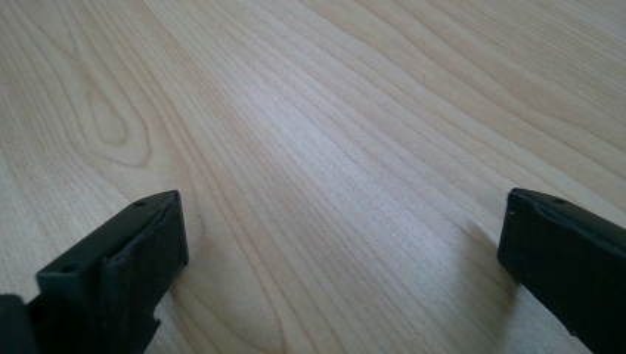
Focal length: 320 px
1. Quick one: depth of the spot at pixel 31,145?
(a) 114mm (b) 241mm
(a) 114mm
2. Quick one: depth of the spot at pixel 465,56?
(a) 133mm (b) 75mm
(a) 133mm
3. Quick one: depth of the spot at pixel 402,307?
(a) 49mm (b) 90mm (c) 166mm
(b) 90mm
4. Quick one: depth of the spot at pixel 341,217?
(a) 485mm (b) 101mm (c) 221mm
(b) 101mm
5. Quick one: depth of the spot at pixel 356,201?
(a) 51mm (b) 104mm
(b) 104mm
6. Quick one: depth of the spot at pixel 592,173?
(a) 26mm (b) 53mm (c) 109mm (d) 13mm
(c) 109mm
